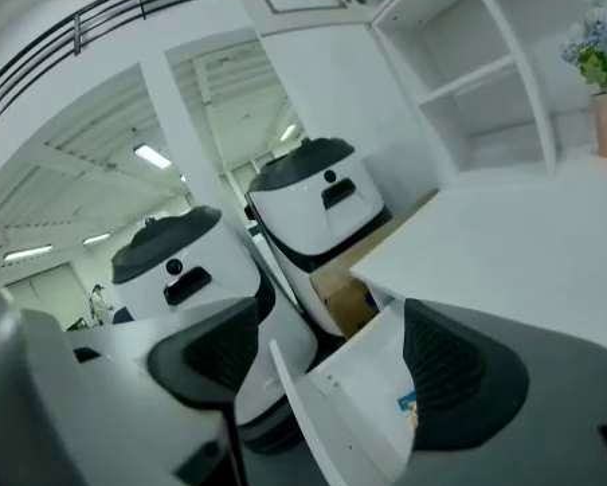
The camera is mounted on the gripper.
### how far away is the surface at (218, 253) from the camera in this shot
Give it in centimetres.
71.7 cm

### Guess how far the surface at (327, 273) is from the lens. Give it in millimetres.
611 mm

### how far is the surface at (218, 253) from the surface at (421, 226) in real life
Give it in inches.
25.4 in

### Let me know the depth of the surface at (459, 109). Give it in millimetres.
432 mm

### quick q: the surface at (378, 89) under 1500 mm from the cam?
yes

